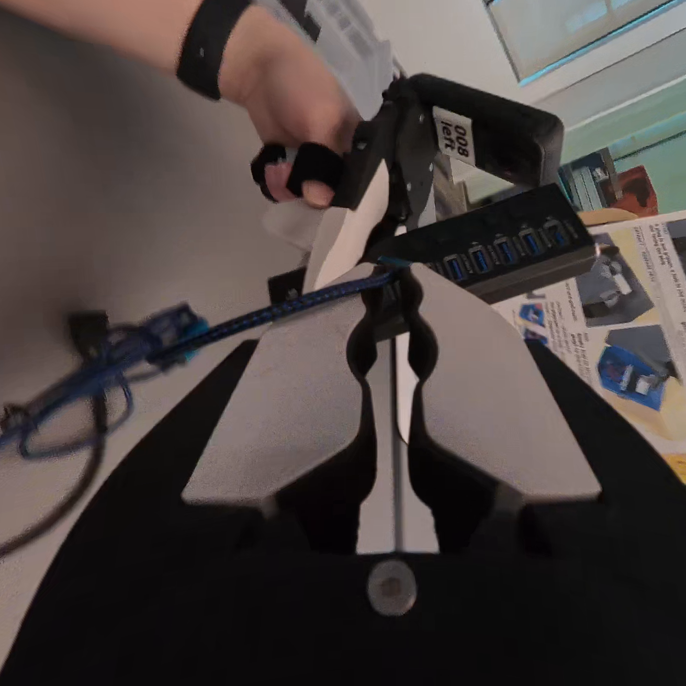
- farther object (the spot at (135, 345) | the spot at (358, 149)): spot at (135, 345)
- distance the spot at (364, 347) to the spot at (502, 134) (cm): 18.7
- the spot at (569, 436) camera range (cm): 7.1
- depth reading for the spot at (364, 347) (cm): 10.1
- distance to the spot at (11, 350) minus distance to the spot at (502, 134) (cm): 4.9
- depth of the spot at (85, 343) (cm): 28.9
